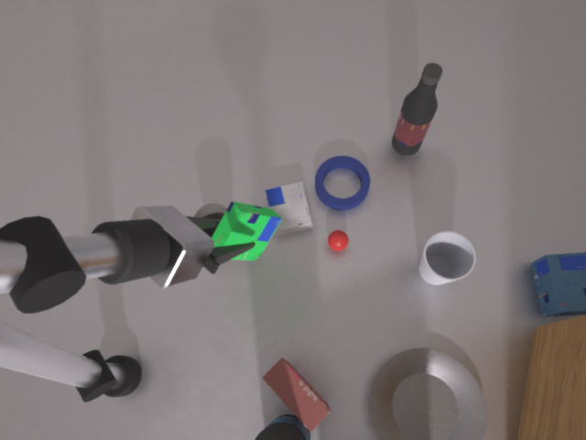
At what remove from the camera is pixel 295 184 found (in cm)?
88.5

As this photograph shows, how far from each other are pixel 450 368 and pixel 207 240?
51.4 centimetres

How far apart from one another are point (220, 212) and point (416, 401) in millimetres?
477

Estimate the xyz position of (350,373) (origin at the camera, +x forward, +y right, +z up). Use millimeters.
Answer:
(791, 100, -269)

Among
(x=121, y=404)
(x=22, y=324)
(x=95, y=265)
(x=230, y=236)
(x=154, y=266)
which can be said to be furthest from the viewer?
(x=22, y=324)

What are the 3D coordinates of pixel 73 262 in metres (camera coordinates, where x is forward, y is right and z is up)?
(0.355, -0.172, -0.033)

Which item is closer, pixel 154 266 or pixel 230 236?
pixel 154 266

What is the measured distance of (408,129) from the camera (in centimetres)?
83.7

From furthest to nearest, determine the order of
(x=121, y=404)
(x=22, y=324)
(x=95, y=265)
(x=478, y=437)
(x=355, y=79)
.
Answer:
(x=355, y=79) → (x=22, y=324) → (x=121, y=404) → (x=478, y=437) → (x=95, y=265)

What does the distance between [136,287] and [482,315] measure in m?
0.643

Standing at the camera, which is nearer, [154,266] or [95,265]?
[95,265]

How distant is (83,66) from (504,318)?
103.9 centimetres

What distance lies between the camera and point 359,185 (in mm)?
908

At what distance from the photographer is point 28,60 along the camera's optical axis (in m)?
1.057

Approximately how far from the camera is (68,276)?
34.8cm

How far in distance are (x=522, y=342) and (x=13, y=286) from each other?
781mm

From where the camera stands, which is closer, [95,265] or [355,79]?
[95,265]

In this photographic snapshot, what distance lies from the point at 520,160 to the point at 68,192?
0.926 meters

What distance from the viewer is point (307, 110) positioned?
97.3cm

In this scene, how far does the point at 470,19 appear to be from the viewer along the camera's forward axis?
1030mm

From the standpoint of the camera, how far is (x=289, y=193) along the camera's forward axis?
87.9 cm

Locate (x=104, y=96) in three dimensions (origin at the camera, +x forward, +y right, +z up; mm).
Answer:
(1012, -422, 276)

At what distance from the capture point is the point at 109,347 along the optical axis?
0.827 m
